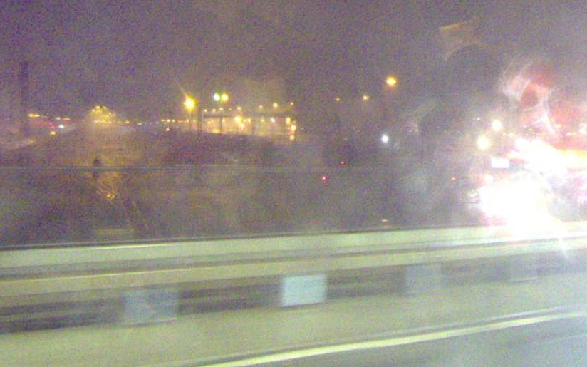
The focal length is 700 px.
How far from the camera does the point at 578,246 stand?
29.2 ft

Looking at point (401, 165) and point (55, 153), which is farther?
point (401, 165)

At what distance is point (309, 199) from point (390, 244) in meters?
2.92

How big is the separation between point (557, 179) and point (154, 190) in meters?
6.85

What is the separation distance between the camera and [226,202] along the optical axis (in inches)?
352

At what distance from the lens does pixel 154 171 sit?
8.47 meters

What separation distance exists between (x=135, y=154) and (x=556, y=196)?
7071 mm

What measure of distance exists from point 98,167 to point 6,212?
3.36ft

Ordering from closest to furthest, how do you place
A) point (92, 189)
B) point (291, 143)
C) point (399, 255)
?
point (399, 255) → point (92, 189) → point (291, 143)

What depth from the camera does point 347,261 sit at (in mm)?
6226

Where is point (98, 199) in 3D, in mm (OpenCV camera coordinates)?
(-2172, 161, 8253)

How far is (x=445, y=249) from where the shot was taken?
6.67 meters

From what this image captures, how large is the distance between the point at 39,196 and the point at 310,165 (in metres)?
3.27

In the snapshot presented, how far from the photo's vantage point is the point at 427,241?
21.6 feet

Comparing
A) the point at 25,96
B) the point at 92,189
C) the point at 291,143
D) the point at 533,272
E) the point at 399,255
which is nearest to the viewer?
the point at 399,255

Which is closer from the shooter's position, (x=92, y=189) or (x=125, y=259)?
(x=125, y=259)

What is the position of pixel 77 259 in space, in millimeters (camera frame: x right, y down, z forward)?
(-1530, 517, 5288)

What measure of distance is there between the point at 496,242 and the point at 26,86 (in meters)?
55.9

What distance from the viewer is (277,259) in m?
5.92

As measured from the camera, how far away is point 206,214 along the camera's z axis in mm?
8682

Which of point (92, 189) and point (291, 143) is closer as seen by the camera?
point (92, 189)

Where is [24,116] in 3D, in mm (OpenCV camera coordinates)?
(-20814, -5139, 57621)

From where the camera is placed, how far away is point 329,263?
6118 mm
